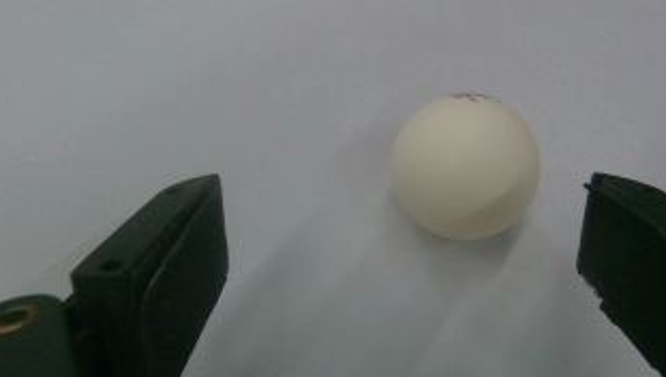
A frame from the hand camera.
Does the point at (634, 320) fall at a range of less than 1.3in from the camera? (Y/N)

N

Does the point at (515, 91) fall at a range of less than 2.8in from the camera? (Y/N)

N

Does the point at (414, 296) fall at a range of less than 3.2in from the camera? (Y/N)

N

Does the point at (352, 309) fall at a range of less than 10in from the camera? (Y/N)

Y

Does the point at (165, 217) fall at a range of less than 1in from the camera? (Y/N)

N

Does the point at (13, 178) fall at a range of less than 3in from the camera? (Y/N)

N

